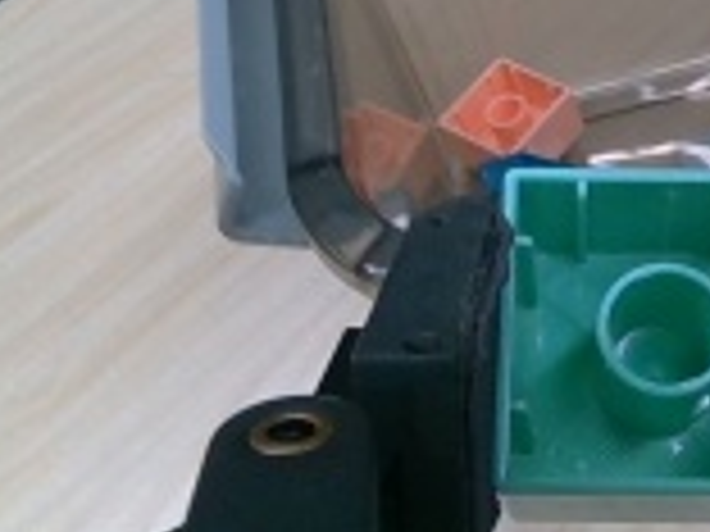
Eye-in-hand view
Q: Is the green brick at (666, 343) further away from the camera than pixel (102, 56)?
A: no
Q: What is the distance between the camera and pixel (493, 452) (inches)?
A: That's 3.4in.
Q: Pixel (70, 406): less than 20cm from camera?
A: no
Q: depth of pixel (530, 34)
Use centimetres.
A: About 32.0cm from the camera.
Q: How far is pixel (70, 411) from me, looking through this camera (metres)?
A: I'd estimate 0.329m.
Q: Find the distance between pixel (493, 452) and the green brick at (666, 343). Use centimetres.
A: Just about 2.5cm.
